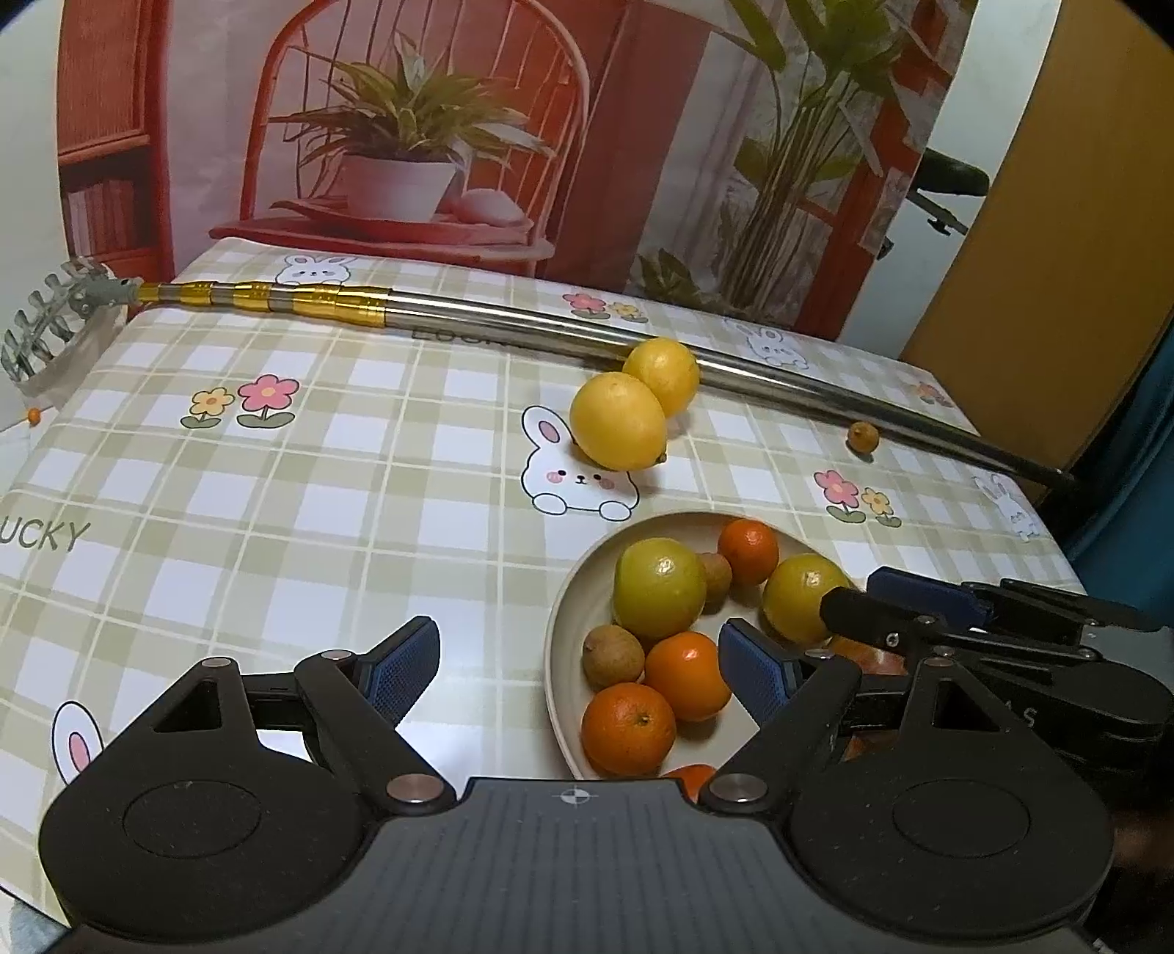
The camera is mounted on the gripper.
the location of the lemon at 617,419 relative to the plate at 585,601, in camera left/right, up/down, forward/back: 0.019 metres right, 0.092 metres up and 0.059 metres forward
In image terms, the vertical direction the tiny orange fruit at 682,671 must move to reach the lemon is up.
